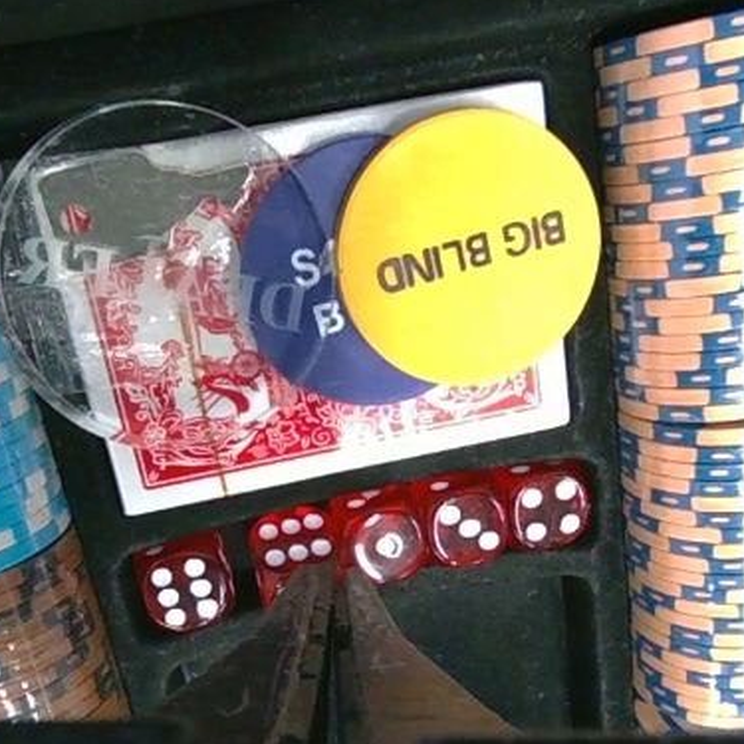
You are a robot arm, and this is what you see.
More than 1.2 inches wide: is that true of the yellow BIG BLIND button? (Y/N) Y
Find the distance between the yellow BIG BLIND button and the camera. 5.7 inches
